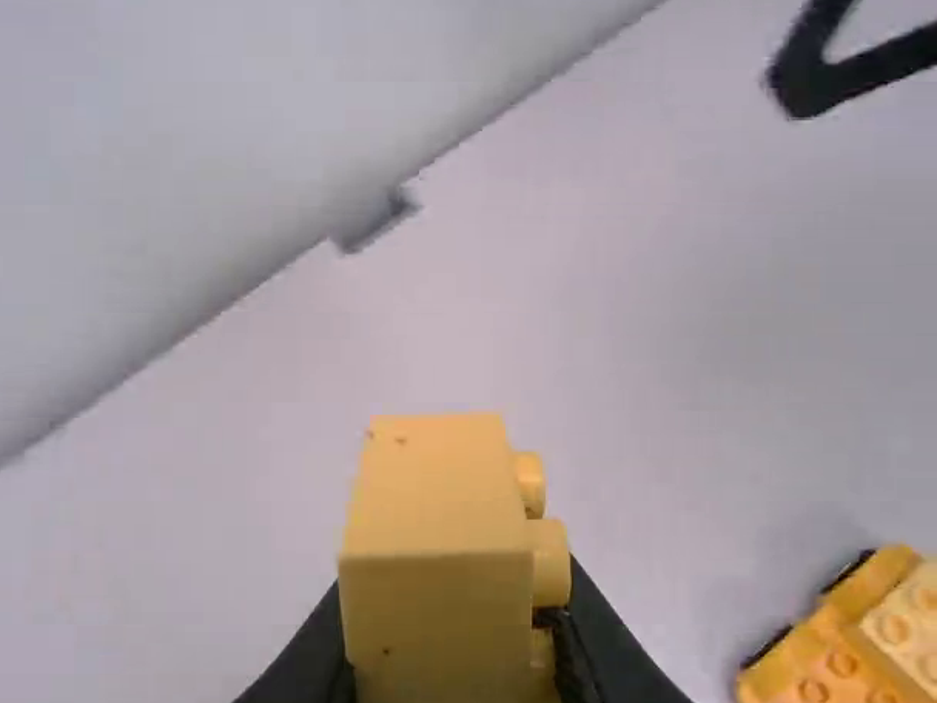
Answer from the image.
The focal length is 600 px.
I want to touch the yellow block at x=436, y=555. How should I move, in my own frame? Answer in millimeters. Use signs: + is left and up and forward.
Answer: [+2, +31, -27]
